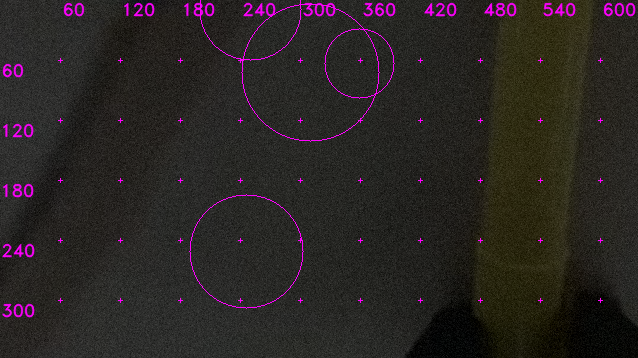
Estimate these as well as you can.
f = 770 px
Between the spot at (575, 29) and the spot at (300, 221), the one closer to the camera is the spot at (575, 29).
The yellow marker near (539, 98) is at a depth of 72 millimeters.
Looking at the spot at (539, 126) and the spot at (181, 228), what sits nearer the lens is the spot at (539, 126).
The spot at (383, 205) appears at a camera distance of 85 millimeters.
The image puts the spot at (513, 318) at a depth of 84 millimeters.
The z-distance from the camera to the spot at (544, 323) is 84 millimeters.
